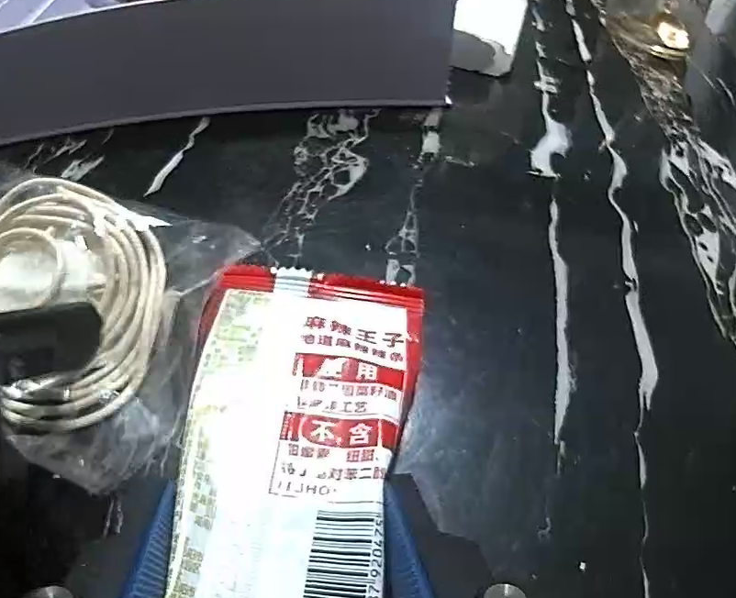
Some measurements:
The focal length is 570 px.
Input: Does the spot at pixel column 70, row 30 lie farther from the camera than the spot at pixel column 311, row 529?
Output: Yes
Input: The spot at pixel column 354, row 554 — depth in millimetres?
Output: I'd say 105 millimetres.
Input: distance camera the spot at pixel column 675, row 424
(in millimetres)
Output: Close to 147 millimetres.
Input: Which is the far one, the spot at pixel column 91, row 369 or the spot at pixel column 666, row 138?
Output: The farther one is the spot at pixel column 666, row 138.
